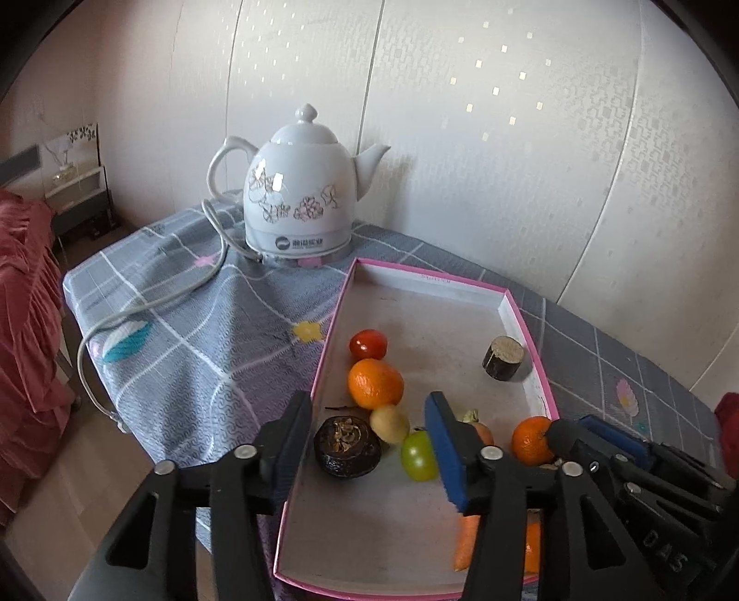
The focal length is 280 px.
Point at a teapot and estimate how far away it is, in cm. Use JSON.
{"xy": [304, 186], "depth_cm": 28.3}
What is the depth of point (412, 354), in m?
0.258
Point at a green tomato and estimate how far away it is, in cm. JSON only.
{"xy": [416, 453], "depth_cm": 15.6}
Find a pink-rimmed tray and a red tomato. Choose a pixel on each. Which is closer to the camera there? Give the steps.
Pink-rimmed tray: at (378, 535), depth: about 13.9 cm
Red tomato: at (368, 343), depth: about 23.1 cm
Comparison: 13.9 < 23.1
Closer to the camera: pink-rimmed tray
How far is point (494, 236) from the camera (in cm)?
38.9
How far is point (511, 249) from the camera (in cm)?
38.5
